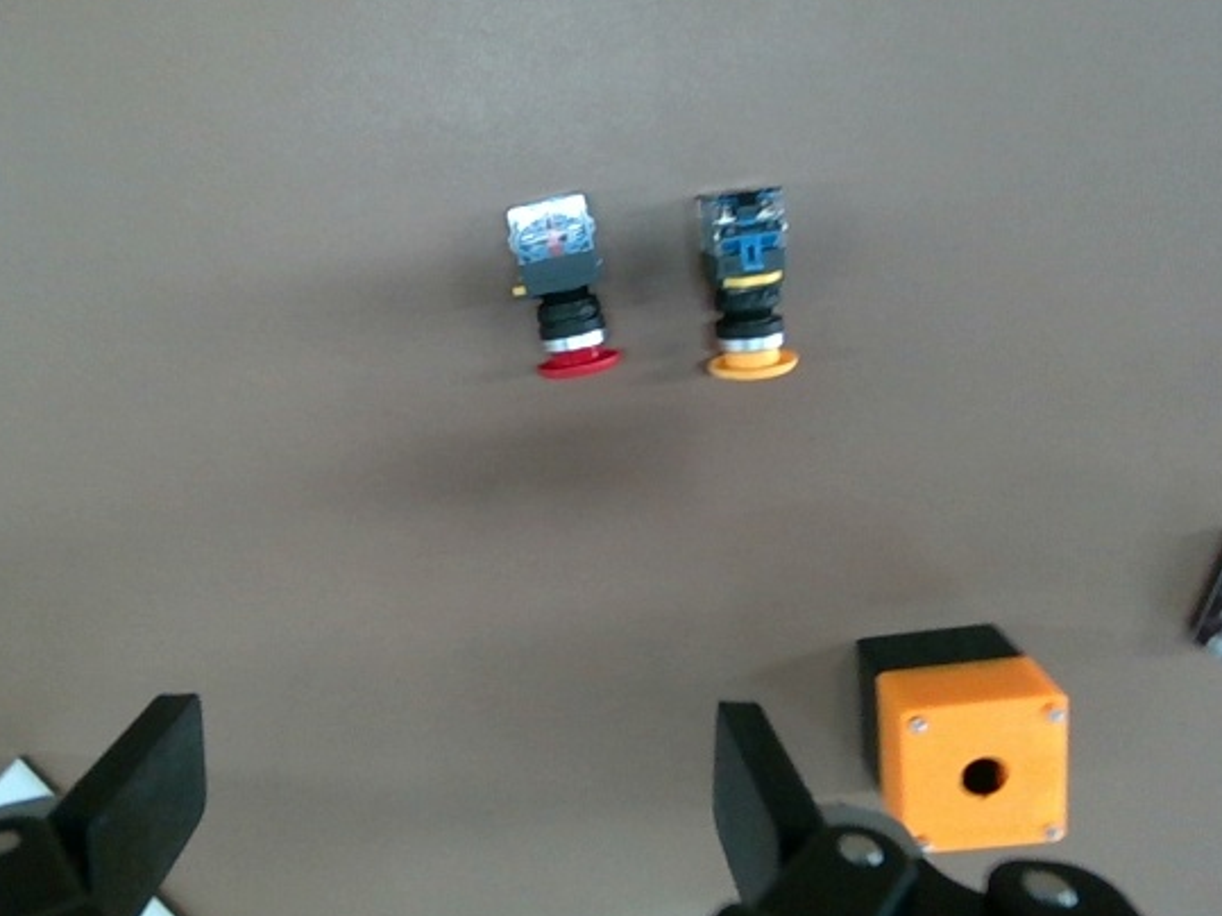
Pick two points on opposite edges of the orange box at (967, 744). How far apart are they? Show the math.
Physical size ≈ 9.9 cm
Edges: (957, 630), (977, 849)
Size in the image = √((977 - 957)² + (849 - 630)²) = 220 px
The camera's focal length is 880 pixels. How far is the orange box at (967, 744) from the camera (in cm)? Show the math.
Distance = focal length · physical size / size in the image = 880 · 9.9 / 220 = 39.6 cm
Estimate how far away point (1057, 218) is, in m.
0.386
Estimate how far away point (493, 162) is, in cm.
38.9
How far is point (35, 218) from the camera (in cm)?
40.4
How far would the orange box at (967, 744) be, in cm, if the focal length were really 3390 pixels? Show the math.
Distance = focal length · physical size / size in the image = 3390 · 9.9 / 220 = 152.6 cm
